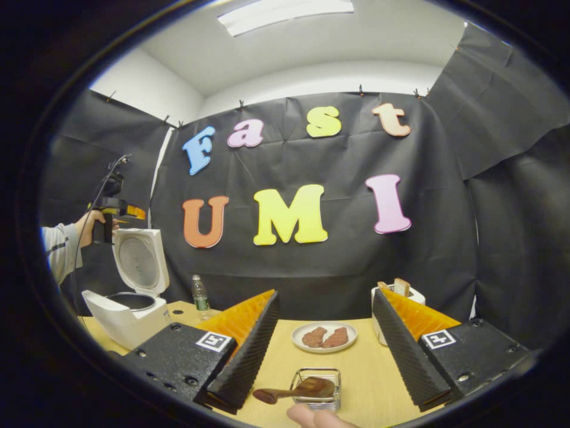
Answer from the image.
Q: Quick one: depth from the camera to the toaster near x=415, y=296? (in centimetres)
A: Around 36.8 centimetres.
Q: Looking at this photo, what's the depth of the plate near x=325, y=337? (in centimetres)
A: Around 47.8 centimetres.
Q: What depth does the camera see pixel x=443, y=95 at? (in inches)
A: Around 23.6 inches.
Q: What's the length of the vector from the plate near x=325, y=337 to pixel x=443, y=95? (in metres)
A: Around 1.497 metres.
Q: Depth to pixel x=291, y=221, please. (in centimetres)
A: Around 88.8 centimetres.
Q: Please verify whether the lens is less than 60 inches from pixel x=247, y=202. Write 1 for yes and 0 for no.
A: 1
